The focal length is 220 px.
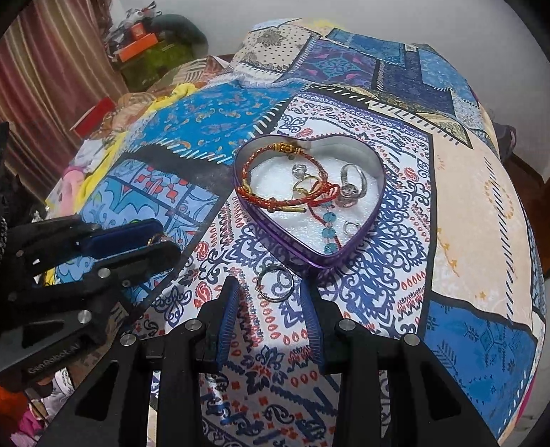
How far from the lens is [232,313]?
93 millimetres

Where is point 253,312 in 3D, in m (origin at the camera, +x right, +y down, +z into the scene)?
(-0.012, 0.051, 0.119)

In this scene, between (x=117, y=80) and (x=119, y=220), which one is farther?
(x=117, y=80)

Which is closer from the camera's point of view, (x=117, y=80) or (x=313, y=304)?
(x=313, y=304)

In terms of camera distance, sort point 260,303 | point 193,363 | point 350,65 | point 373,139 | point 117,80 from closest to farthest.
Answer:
point 193,363 < point 260,303 < point 373,139 < point 350,65 < point 117,80

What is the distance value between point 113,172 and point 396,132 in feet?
1.05

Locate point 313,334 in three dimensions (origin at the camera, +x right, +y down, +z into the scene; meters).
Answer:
(0.016, 0.046, 0.082)

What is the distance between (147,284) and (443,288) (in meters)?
0.21

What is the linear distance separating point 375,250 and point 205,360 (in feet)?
0.39

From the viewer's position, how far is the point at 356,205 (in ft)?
0.40

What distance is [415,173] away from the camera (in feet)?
0.56

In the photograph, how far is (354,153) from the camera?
0.478ft

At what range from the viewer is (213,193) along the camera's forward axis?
18.0 cm

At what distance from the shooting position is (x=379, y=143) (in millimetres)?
191

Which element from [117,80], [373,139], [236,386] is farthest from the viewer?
[117,80]

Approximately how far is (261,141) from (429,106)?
1.447 feet

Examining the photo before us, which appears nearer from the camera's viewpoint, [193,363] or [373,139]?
[193,363]

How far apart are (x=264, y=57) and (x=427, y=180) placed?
0.49 m

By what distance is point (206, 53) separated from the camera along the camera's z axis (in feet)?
4.29

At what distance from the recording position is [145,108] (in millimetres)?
689

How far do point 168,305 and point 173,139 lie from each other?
180 millimetres

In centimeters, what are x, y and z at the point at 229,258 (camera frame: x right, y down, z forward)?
(-2.9, 2.2, 13.7)

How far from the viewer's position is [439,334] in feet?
0.30
